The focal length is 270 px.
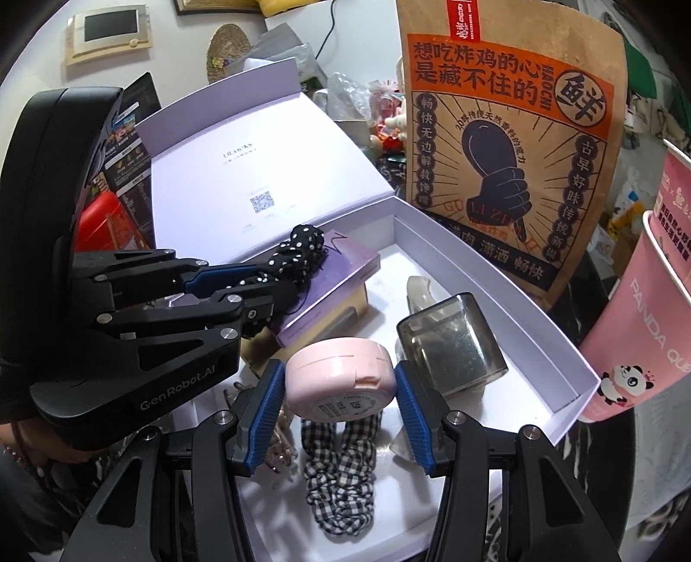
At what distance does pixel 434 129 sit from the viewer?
0.156m

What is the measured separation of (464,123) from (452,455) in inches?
7.32

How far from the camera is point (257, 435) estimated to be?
0.073 meters

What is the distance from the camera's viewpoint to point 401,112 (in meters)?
0.318

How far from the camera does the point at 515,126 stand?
0.113 m

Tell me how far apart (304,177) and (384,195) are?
0.245 ft

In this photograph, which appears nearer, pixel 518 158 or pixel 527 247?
pixel 518 158

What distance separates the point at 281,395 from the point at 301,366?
2.1cm

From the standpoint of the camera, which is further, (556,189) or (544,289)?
(544,289)

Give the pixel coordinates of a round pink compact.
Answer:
(341,381)

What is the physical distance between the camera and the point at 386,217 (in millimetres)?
236

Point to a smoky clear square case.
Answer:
[454,346]

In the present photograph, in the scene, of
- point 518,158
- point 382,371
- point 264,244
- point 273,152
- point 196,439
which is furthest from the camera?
point 273,152

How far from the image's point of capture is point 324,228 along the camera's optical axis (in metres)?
0.217

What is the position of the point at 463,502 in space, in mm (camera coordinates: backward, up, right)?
(-42, -47, 28)

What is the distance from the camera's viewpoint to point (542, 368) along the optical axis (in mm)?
132

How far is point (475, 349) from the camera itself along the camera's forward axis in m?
0.106

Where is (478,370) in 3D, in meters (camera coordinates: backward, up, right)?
(-0.100, -0.032, 0.059)

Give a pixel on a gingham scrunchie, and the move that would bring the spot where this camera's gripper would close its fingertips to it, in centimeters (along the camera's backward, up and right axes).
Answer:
(341, 476), offset (1.5, -5.7, 0.0)

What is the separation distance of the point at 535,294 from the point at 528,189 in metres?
0.088
